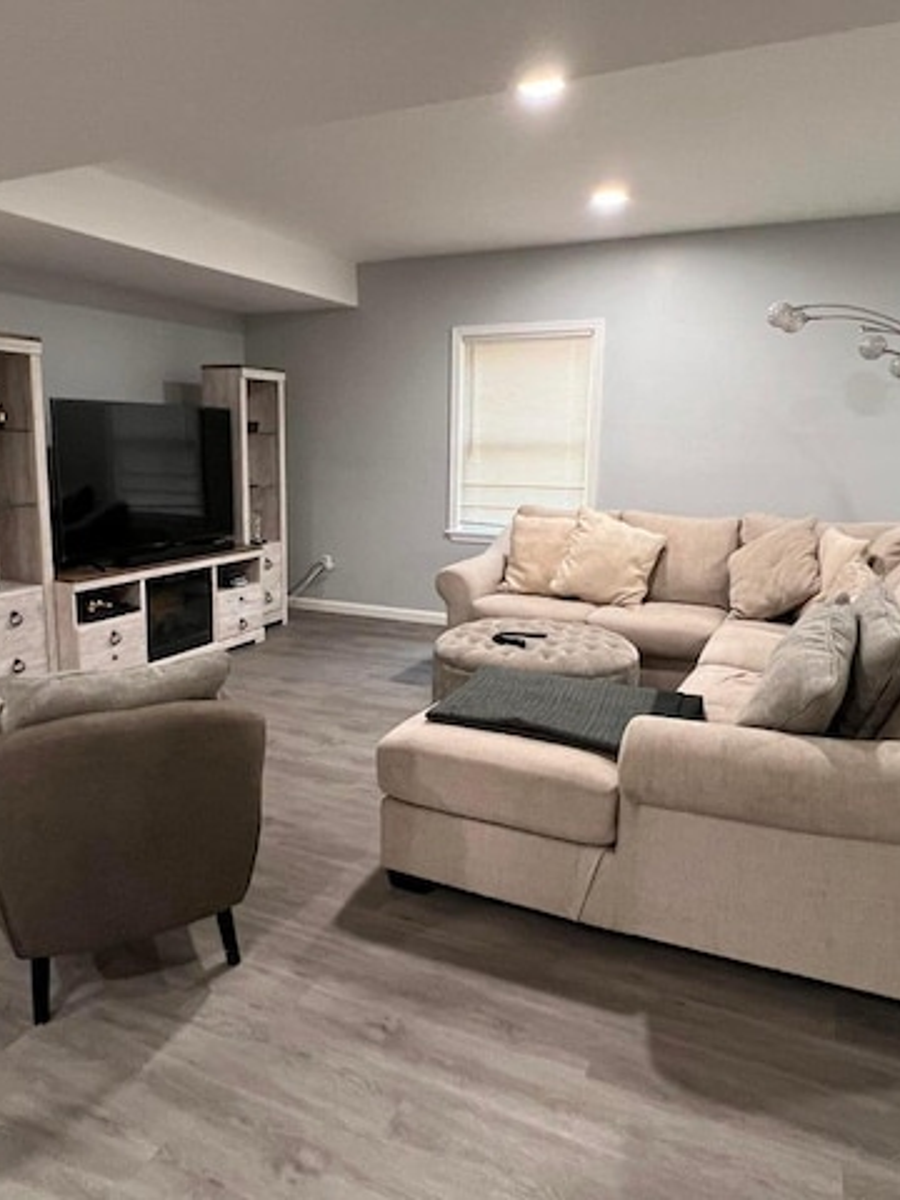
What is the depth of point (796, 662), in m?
1.89
